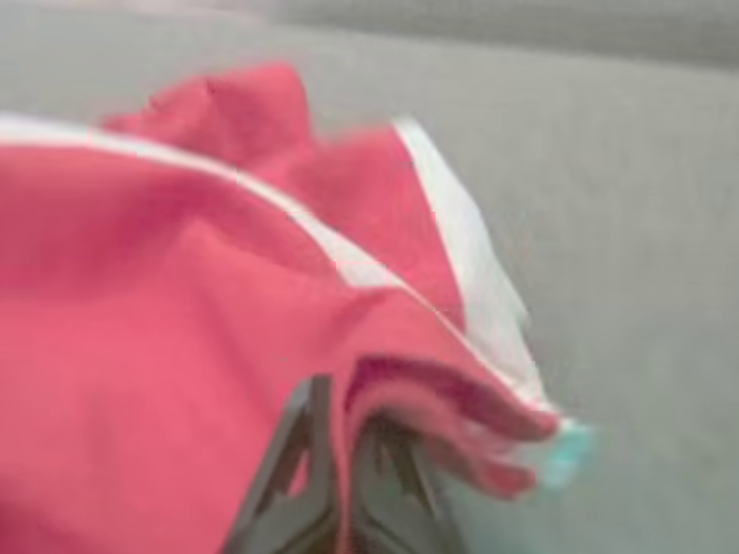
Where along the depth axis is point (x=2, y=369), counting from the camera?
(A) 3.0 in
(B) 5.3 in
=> (B)
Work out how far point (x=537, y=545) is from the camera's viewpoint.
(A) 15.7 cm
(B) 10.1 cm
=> (A)
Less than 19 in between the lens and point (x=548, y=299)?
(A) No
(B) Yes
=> (B)
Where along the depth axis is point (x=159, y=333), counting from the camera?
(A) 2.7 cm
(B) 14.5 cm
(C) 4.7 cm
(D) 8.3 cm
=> (B)
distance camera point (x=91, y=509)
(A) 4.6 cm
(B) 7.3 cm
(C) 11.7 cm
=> (C)
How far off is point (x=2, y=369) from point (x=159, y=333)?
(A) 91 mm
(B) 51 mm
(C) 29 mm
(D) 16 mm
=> (C)
